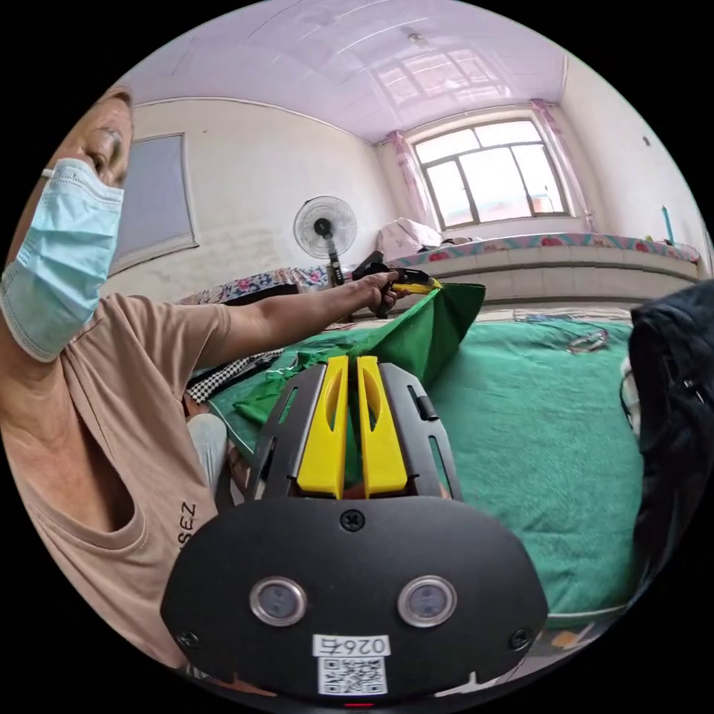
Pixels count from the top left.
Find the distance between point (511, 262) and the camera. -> 110.7 cm.
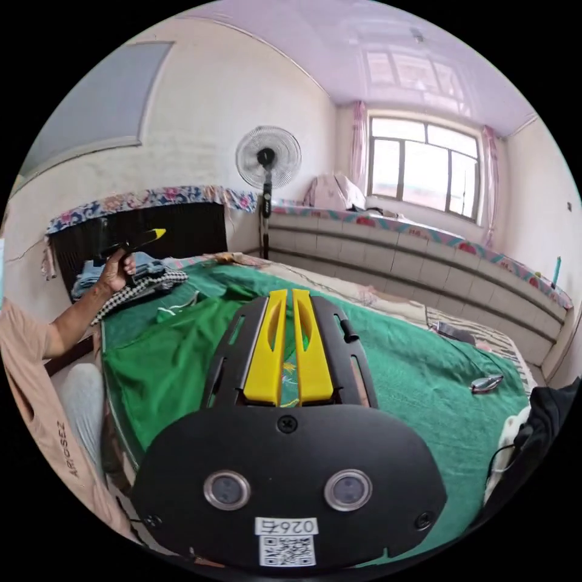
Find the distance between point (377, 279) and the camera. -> 131.7 cm.
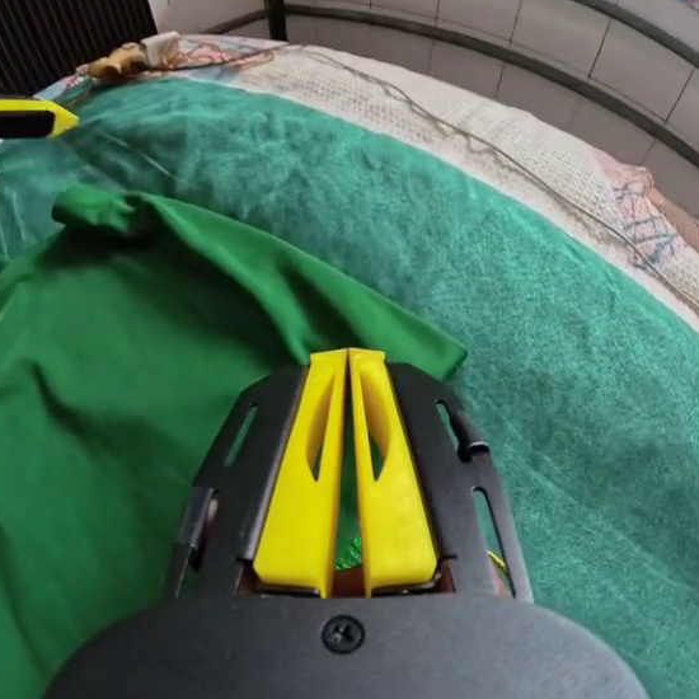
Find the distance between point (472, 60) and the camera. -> 79.8 cm.
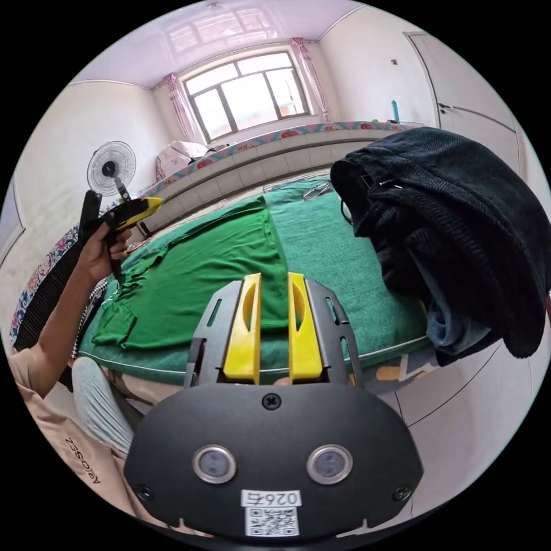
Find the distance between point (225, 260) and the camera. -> 44.0 cm.
